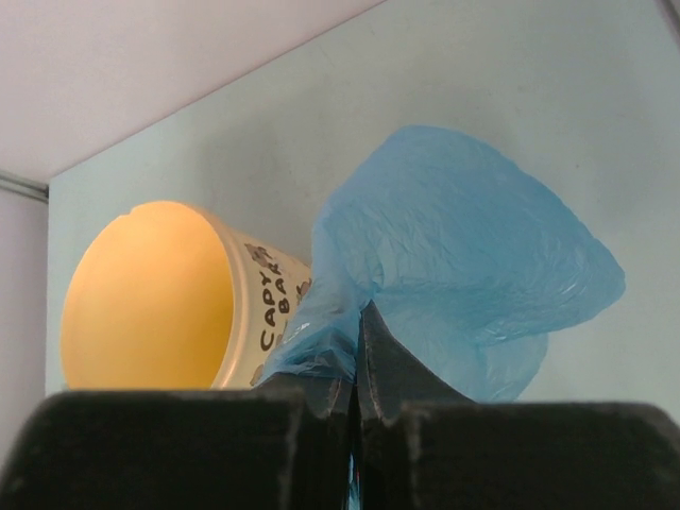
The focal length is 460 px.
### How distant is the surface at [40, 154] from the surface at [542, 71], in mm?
Approximately 916mm.

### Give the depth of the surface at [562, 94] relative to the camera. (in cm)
Estimated at 55.5cm.

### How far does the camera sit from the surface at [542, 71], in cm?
Maybe 57.2cm.

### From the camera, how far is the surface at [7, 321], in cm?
It's roughly 89.6cm from the lens.

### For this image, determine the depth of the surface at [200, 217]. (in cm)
About 43.9cm.

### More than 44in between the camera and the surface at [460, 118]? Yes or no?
no

